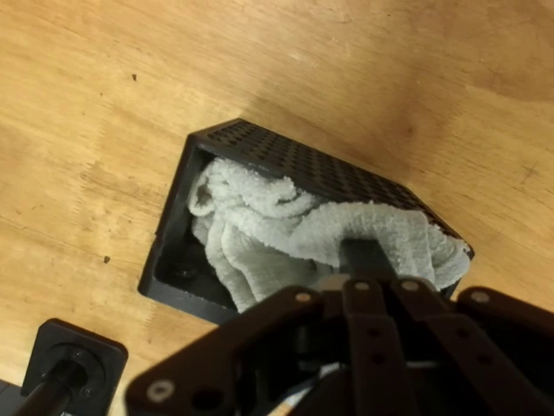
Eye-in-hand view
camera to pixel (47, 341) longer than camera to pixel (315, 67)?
yes
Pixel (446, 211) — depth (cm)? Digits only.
31.4
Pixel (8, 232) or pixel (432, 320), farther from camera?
pixel (8, 232)
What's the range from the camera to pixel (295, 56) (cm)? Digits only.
29.2
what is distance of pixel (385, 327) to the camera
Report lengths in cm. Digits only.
9.9
